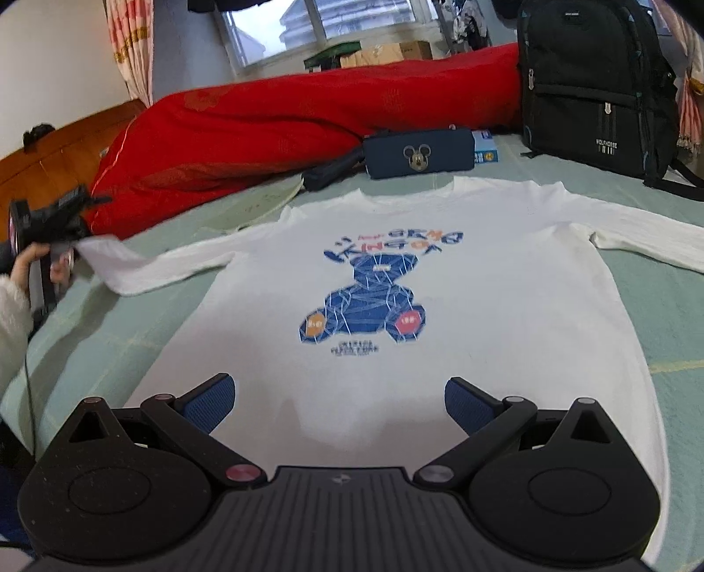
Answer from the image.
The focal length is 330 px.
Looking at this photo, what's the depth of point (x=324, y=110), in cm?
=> Looks like 65.2 centimeters.
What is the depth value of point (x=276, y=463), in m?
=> Estimated at 0.180 meters.
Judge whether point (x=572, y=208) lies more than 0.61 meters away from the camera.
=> No
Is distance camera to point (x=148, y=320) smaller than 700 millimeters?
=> Yes
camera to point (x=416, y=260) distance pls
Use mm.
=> Point (x=416, y=260) sits about 303 millimeters away.
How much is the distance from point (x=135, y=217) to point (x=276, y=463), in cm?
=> My estimate is 89.8 centimeters.
